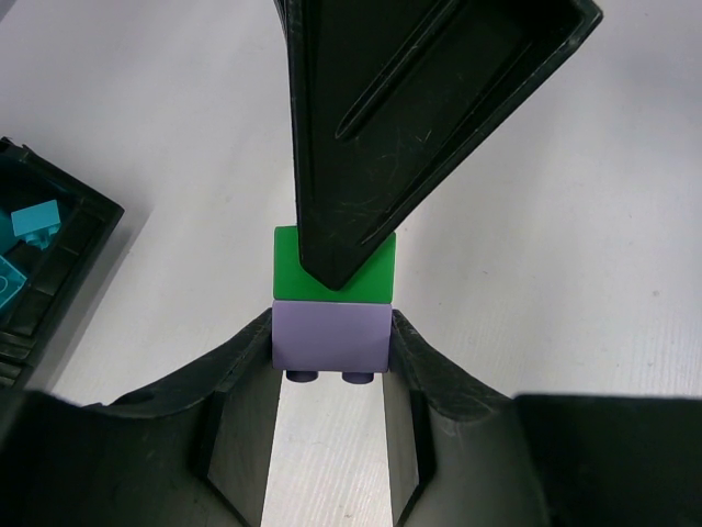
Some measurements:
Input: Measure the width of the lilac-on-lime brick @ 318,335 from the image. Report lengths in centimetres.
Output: 1.8 centimetres
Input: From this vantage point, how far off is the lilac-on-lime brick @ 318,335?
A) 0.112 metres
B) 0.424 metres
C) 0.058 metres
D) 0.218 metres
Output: A
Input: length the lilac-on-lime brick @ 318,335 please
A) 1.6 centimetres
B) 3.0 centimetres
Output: B
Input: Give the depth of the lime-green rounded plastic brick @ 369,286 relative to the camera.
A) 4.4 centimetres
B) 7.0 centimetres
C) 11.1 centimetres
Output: C
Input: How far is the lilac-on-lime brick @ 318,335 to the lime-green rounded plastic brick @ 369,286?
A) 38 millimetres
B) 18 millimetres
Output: B
